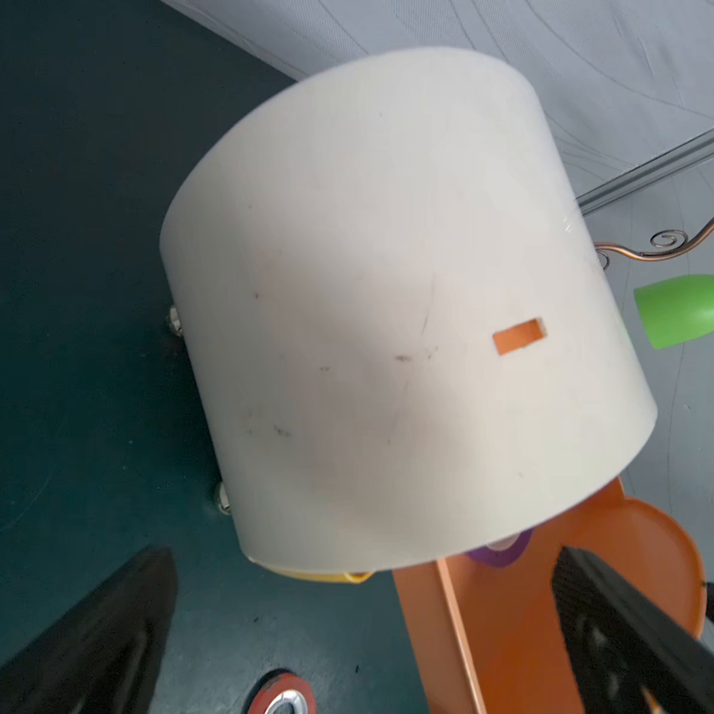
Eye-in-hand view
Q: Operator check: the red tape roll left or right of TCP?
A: left
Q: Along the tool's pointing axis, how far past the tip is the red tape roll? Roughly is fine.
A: 88 mm
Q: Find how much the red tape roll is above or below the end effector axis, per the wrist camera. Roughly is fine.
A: 239 mm down
